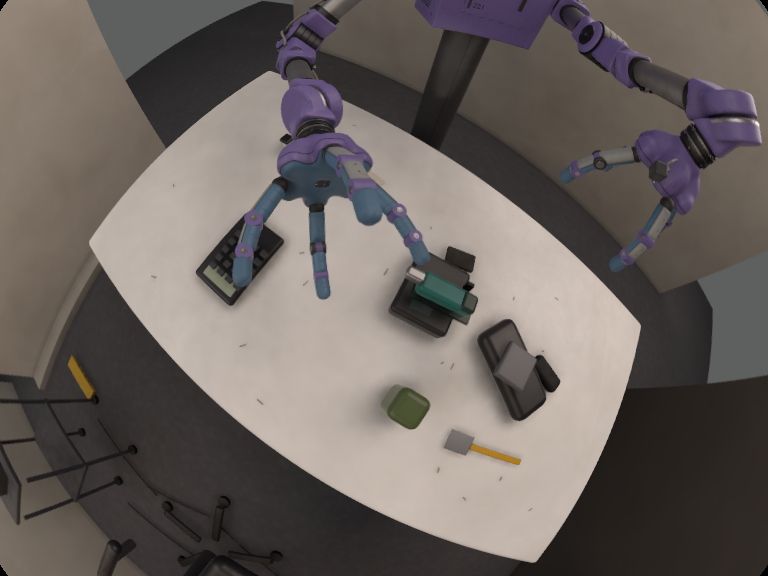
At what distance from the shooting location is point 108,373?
1.099 m

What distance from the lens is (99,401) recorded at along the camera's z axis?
40.68 inches

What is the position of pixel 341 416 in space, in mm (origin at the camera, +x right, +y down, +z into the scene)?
(-99, 300, 615)

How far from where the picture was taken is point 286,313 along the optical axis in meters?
0.661

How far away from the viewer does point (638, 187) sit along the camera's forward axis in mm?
1404

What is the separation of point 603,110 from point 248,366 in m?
2.258

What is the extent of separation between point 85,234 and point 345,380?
1956mm

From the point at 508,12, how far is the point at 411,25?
1.516 meters

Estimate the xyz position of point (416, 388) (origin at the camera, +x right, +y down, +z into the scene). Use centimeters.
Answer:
(7.8, 24.3, 65.7)

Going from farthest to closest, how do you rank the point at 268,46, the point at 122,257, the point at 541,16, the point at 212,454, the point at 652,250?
the point at 268,46, the point at 652,250, the point at 212,454, the point at 122,257, the point at 541,16

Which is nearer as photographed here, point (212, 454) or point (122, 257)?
point (122, 257)

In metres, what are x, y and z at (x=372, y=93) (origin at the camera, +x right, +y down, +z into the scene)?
(-0.091, -1.543, 1.902)

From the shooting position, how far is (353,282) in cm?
70.6

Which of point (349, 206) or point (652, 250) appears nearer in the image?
point (349, 206)

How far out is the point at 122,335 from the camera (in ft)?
3.872

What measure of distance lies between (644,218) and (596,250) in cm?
52.3

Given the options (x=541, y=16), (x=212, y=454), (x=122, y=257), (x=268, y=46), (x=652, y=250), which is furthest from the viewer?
(x=268, y=46)

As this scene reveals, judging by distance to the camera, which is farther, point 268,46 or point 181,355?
point 268,46

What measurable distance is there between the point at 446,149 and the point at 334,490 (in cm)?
221.2

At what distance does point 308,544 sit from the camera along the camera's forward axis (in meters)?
1.050

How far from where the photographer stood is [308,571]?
98.8 centimetres

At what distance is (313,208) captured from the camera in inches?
15.32

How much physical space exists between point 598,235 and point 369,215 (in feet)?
8.080
